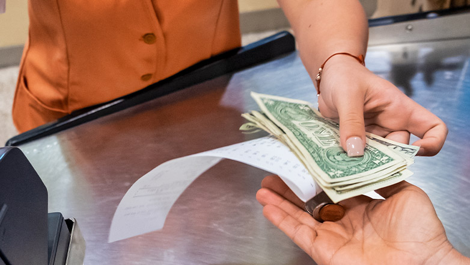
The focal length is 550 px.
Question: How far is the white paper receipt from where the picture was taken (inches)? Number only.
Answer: 18.5

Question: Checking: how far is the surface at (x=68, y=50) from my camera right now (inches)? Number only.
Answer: 24.4

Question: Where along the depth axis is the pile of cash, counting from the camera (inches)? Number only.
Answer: 19.5

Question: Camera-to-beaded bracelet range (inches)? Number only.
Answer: 22.2

